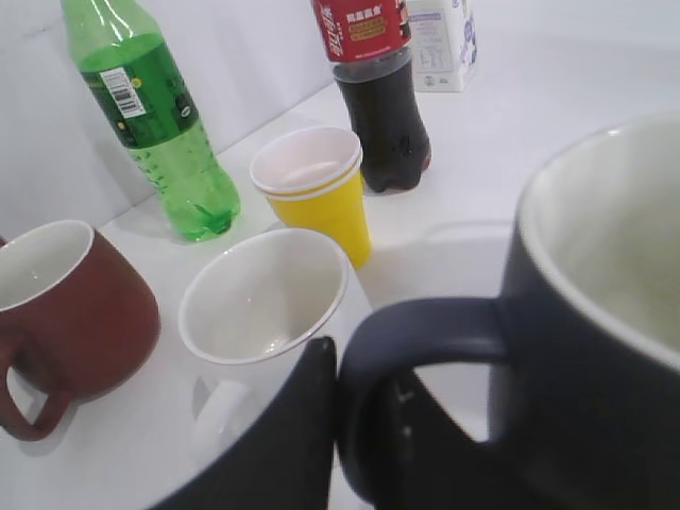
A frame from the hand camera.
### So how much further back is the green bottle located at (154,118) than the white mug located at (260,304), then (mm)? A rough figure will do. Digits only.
82

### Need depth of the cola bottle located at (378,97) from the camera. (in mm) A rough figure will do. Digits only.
362

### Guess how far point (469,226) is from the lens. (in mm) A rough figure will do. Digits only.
361

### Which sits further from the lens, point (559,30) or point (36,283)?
point (559,30)

